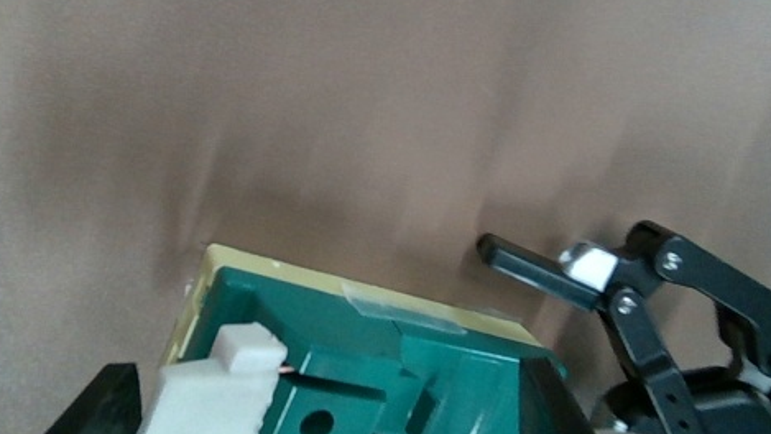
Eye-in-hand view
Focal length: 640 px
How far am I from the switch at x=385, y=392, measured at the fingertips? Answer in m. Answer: 0.015 metres
